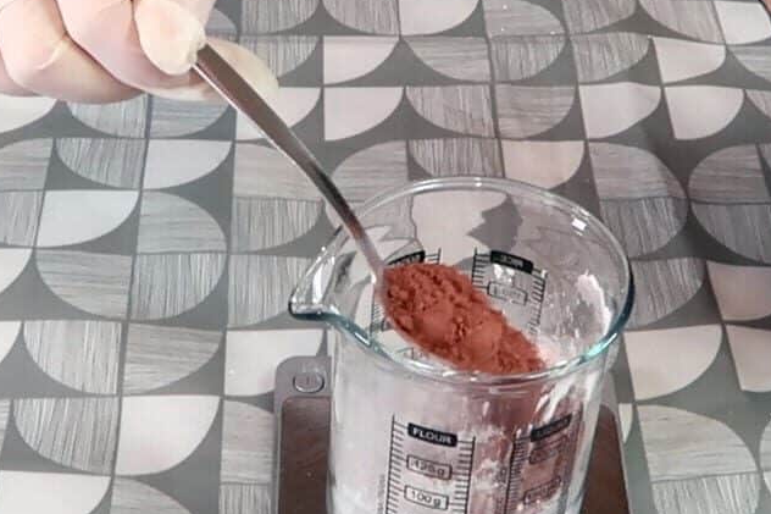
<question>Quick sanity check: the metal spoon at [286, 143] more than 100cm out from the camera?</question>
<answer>No</answer>
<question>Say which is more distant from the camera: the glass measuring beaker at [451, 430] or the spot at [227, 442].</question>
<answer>The spot at [227, 442]</answer>
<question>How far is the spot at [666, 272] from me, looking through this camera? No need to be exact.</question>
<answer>Approximately 70cm</answer>
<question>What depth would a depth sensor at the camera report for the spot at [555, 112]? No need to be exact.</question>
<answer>Approximately 76cm</answer>
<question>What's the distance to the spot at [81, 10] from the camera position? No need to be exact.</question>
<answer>Approximately 56cm</answer>
